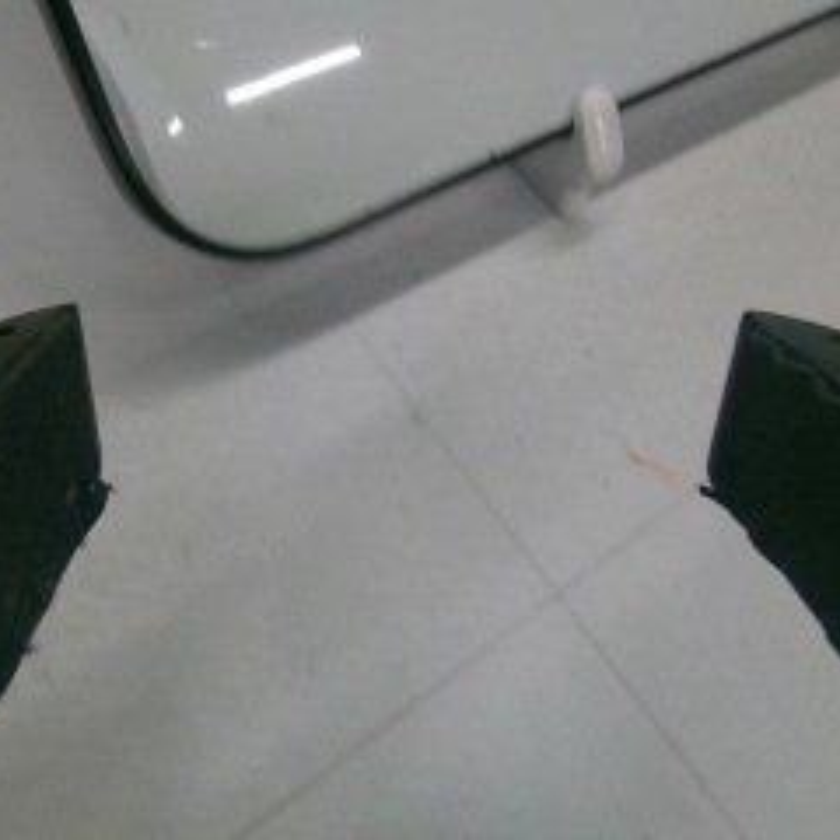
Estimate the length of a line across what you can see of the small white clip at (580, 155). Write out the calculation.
True span ≈ 2.8 cm
Edges: (541, 195), (618, 118)
Span in the image = √((618 - 541)² + (195 - 118)²) = 109 px
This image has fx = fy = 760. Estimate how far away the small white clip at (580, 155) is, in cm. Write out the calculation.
Depth = focal length · true span / span in the image = 760 · 2.8 / 109 = 19.5 cm
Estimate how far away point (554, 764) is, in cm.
14.4
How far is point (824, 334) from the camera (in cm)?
8.7
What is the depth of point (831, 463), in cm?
7.8
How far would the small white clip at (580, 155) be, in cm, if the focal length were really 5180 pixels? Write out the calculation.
Depth = focal length · true span / span in the image = 5180 · 2.8 / 109 = 133.1 cm
